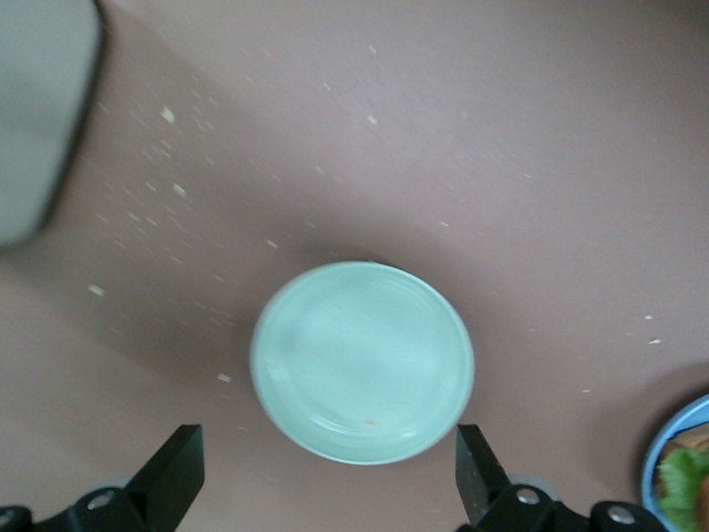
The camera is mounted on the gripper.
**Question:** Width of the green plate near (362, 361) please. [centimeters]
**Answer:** Looks like 20.8 cm.

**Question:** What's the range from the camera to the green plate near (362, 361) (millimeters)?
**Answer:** The camera is 409 mm from the green plate near (362, 361).

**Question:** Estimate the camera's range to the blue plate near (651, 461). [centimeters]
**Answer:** I'd estimate 39.4 cm.

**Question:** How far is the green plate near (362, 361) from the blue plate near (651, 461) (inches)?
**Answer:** I'd say 11.1 in.

